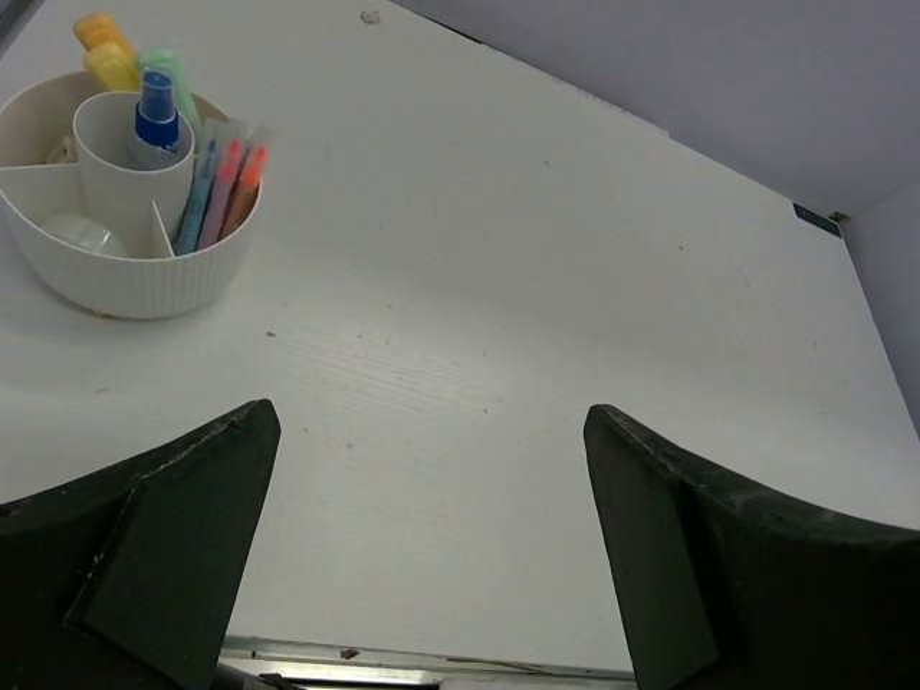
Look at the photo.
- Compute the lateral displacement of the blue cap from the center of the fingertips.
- I'd say 16.3 cm left.
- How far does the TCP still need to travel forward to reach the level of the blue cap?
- Around 21.9 cm forward.
